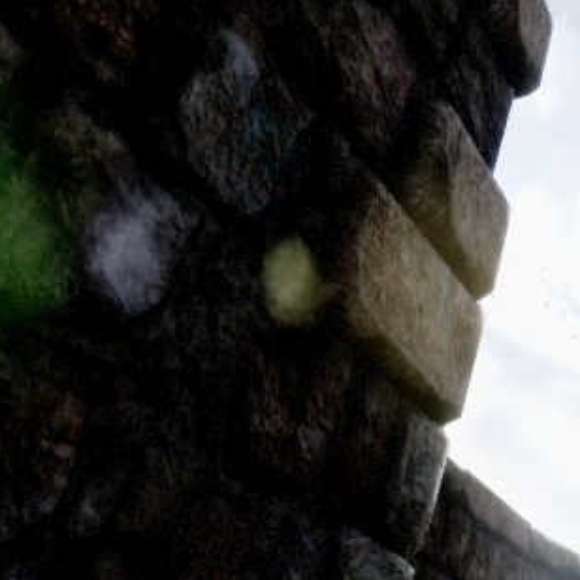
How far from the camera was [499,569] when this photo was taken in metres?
4.74

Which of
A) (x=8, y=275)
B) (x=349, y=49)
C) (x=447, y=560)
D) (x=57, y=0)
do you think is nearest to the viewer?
(x=8, y=275)

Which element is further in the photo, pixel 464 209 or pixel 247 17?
pixel 464 209

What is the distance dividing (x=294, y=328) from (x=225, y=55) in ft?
1.98

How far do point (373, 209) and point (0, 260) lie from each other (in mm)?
896

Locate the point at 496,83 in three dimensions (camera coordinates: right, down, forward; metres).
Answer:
(0.70, -0.72, 2.17)

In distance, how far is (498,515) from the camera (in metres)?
4.64

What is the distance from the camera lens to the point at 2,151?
34.1 inches

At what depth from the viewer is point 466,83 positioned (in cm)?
200

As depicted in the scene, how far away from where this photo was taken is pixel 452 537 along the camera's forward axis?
13.9 ft

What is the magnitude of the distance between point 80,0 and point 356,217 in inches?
30.6

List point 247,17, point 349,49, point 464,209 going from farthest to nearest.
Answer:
1. point 464,209
2. point 349,49
3. point 247,17

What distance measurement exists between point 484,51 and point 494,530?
3.65m

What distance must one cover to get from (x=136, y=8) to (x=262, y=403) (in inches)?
32.1

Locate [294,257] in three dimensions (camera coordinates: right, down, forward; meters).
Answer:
(0.00, -0.08, 1.36)

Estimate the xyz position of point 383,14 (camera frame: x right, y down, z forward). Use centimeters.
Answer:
(25, -75, 165)

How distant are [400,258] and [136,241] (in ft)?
2.49

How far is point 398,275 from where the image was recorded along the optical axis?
5.13 ft

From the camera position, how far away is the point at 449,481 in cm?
413

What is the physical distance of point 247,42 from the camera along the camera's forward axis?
4.13ft

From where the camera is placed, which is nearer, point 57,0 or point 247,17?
point 57,0

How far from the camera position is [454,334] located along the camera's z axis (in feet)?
5.90

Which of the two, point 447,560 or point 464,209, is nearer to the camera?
point 464,209
